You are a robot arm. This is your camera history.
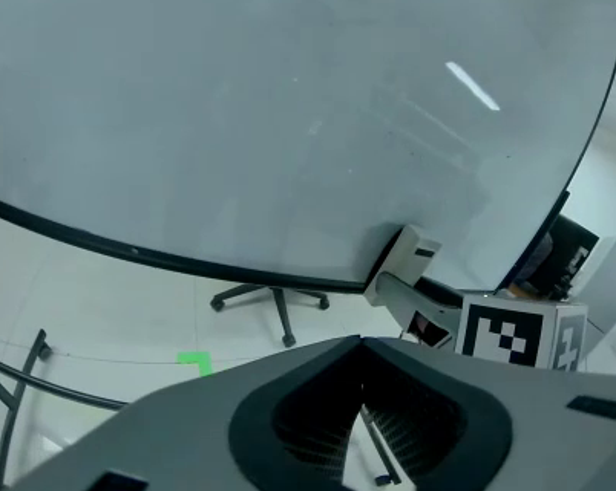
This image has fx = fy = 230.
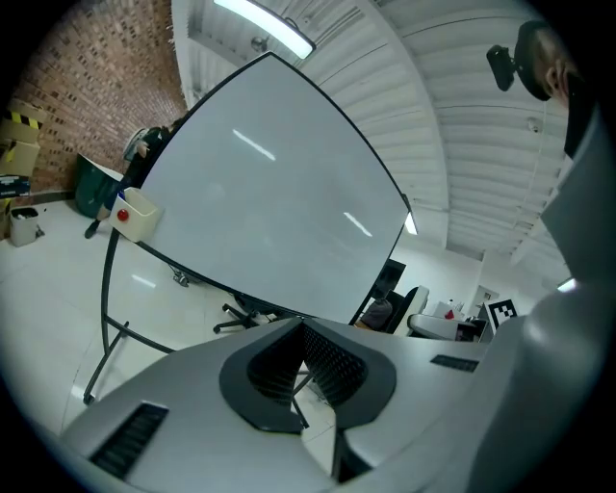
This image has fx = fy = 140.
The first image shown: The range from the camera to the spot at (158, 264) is 22.7 cm.
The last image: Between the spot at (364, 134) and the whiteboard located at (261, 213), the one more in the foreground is the whiteboard located at (261, 213).
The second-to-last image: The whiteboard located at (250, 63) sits 14.4 cm from the camera.
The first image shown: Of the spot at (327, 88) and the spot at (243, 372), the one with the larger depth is the spot at (327, 88).
